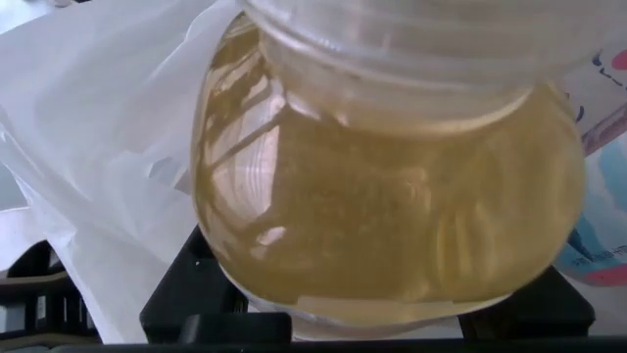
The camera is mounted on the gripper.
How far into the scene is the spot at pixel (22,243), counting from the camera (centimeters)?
The depth is 65.6 cm.
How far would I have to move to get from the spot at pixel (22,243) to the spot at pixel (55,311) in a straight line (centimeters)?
Best guess: 17.1 cm.
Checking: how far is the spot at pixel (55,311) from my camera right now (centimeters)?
Approximately 59.9 cm.
